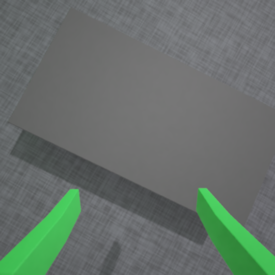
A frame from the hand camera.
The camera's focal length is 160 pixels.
Comparing how far point (164, 152) and point (48, 162) are from the camera, the nearer is point (164, 152).
The front-to-back separation from point (254, 104) back to point (258, 220) is 3.6 centimeters.
The depth of point (48, 179) exceeds that of point (232, 183) by 3.2 centimeters.
